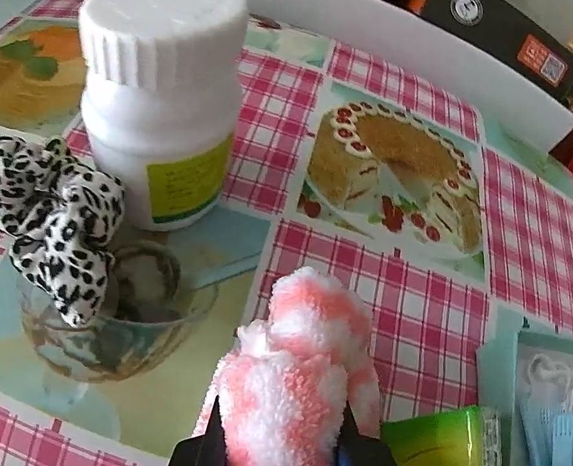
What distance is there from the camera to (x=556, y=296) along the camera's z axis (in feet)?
0.70

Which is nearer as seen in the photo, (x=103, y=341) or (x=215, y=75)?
(x=215, y=75)

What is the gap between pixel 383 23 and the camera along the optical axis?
302 mm

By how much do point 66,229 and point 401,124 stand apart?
21.0 centimetres

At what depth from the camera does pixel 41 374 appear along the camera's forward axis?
0.12 metres

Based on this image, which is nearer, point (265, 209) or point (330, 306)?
point (330, 306)

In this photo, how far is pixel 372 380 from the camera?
0.11 meters

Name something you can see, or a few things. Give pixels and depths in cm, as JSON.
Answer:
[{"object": "leopard-print scrunchie", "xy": [54, 225], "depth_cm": 10.8}, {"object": "white bottle", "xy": [163, 91], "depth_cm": 10.3}, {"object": "fluffy pink-and-white sock", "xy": [297, 443], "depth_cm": 8.0}]

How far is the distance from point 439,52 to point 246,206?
0.25 meters

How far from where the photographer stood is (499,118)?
333 millimetres

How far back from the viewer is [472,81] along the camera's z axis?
0.32m

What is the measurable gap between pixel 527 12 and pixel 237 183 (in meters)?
0.58

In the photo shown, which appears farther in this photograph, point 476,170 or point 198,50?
point 476,170

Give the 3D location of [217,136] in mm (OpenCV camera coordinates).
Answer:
(-23, -33, 129)

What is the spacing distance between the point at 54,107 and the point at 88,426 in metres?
0.17

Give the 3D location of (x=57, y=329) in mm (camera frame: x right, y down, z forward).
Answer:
(-92, 35, 135)

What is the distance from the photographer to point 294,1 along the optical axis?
0.31m

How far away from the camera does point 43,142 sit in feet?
0.58
